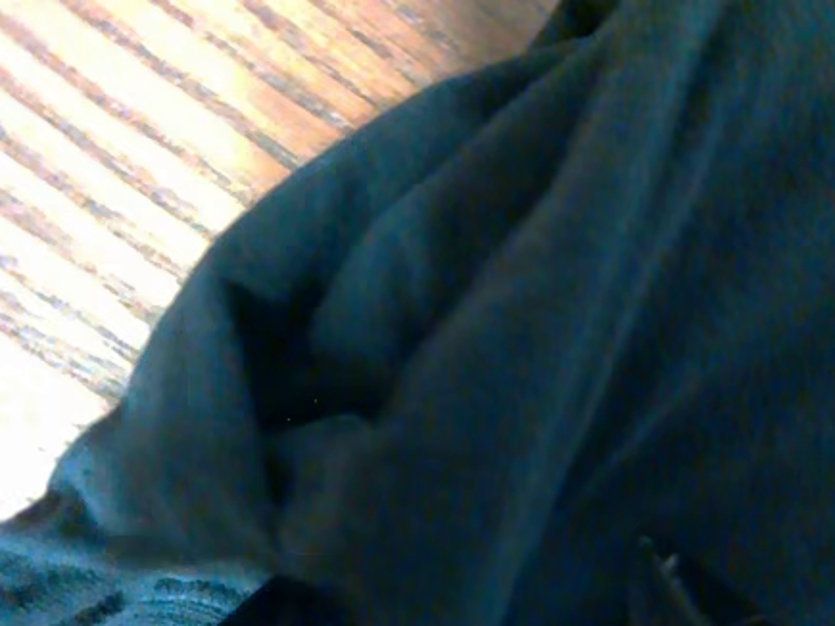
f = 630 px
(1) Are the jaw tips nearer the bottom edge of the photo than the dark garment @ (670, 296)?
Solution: Yes.
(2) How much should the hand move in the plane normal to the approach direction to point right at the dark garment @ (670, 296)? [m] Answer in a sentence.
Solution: Move 0.028 metres to the right and 0.036 metres up.
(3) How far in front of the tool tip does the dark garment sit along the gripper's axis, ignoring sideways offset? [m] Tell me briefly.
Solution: 0.021 metres in the pointing direction.
